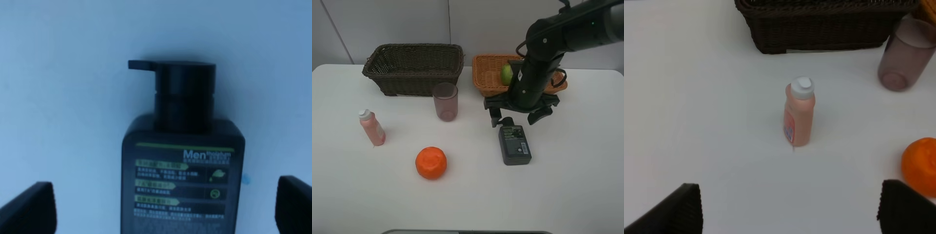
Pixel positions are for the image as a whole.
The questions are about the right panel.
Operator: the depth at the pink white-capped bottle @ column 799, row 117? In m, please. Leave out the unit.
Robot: 0.365
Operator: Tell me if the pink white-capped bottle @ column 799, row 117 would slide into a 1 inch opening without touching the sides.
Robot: No
